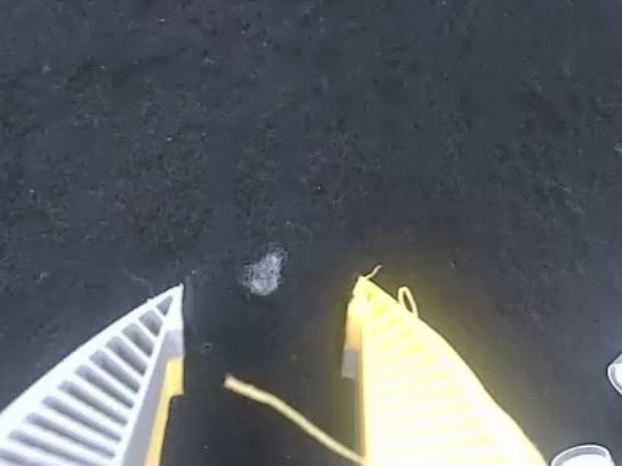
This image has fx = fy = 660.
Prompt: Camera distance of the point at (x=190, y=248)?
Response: Close to 0.161 m.

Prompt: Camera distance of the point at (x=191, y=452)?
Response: Close to 0.160 m.

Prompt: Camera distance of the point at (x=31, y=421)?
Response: Close to 0.093 m.

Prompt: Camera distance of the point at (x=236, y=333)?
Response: Close to 0.165 m.

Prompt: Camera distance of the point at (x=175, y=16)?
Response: Close to 0.162 m.

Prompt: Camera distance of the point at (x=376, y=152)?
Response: Close to 0.183 m.

